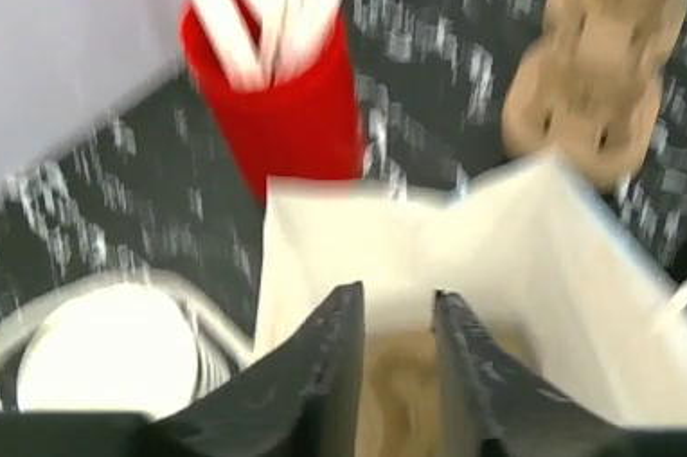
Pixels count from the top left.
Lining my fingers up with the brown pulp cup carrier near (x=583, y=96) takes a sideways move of 136 mm right.
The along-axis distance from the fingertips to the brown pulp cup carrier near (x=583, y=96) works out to 346 mm.
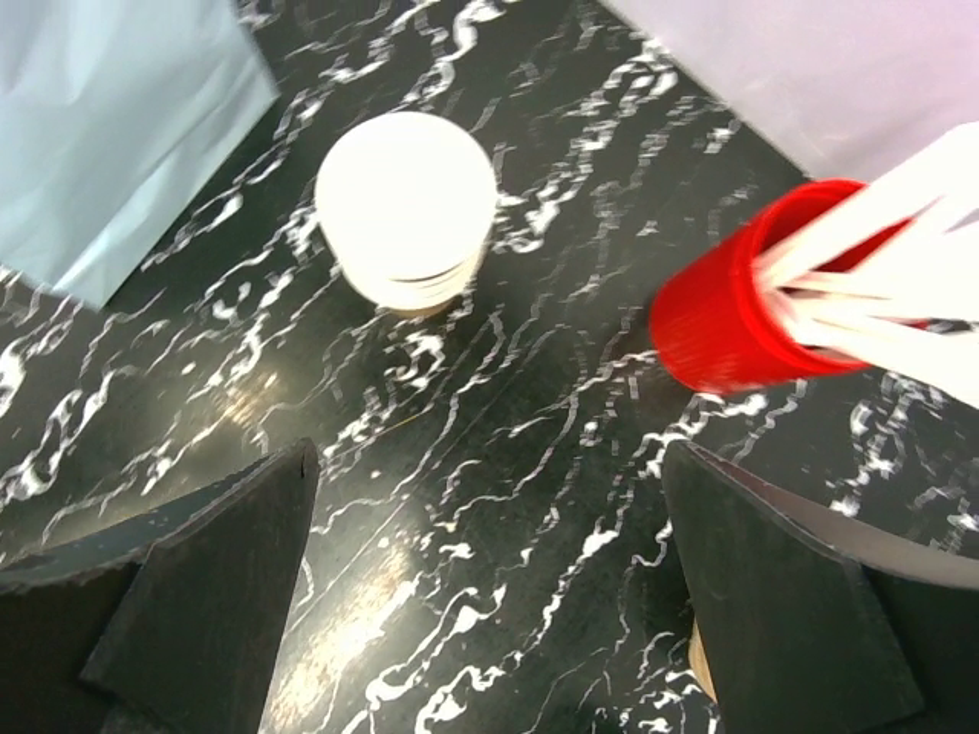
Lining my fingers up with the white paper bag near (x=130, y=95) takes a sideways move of 198 mm left.
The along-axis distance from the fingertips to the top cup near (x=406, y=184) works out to 189 mm.
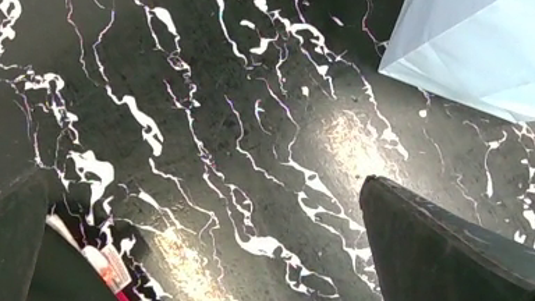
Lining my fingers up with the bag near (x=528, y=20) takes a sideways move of 132 mm right.
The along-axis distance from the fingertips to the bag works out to 94 mm.
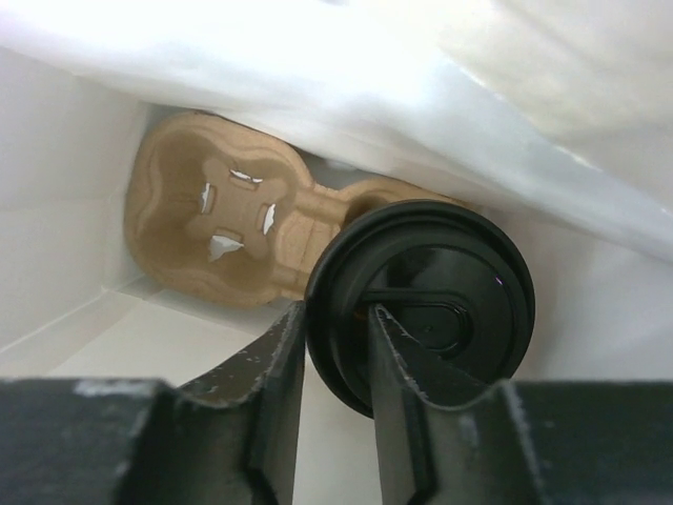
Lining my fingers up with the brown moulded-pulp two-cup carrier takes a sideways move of 74 mm left.
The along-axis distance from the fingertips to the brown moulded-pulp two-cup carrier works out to 120 mm.
